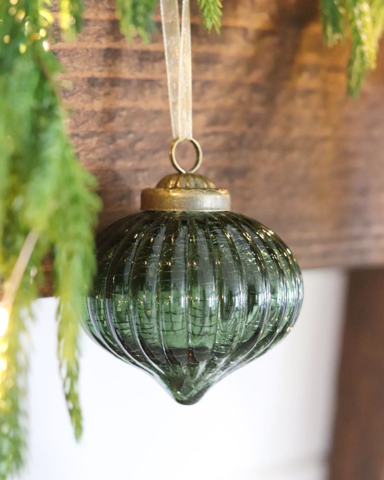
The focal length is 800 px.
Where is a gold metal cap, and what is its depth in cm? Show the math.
Location: (185, 195)
Edge pixels: (141, 194), (229, 196)
Size in the image = √((229 − 141)² + (196 − 194)²) = 88 px
Actual size ≈ 3.2 cm
Depth = focal length × actual size ÷ size in the image = 800 × 3.2 ÷ 88 = 29.1 cm
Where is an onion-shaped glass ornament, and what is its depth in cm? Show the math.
Location: (190, 286)
Edge pixels: (98, 271), (300, 306)
Size in the image = √((300 − 98)² + (306 − 271)²) = 205 px
Actual size ≈ 7.0 cm
Depth = focal length × actual size ÷ size in the image = 800 × 7.0 ÷ 205 = 27.3 cm
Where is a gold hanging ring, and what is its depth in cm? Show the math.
Location: (196, 150)
Edge pixels: (174, 138), (197, 169)
Size in the image = √((197 − 174)² + (169 − 138)²) = 39 px
Actual size ≈ 1.4 cm
Depth = focal length × actual size ÷ size in the image = 800 × 1.4 ÷ 39 = 28.7 cm
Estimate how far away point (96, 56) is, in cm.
30.9
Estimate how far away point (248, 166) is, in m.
0.36
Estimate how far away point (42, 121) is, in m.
0.23
